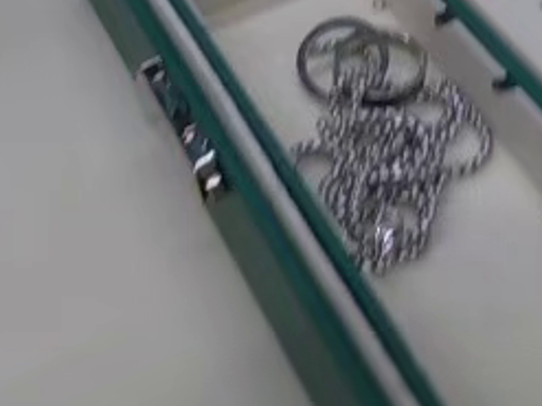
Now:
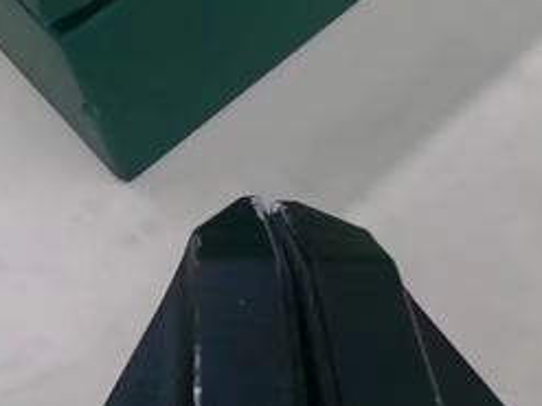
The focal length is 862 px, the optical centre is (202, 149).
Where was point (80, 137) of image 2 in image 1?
out of view
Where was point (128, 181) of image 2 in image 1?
out of view
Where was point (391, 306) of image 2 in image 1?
on the gripper
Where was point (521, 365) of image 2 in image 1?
out of view
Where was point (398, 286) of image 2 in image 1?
on the gripper
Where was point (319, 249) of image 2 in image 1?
on the gripper
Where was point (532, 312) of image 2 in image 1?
out of view
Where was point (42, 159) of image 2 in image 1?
out of view
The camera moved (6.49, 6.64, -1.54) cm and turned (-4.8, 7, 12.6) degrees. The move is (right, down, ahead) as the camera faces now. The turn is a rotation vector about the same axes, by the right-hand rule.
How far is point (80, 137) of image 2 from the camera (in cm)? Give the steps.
In image 1: out of view, so can't triangulate
Depth by eye ≈ 19.9 cm
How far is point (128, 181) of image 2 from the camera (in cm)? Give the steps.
In image 1: out of view, so can't triangulate
Depth by eye ≈ 19.5 cm
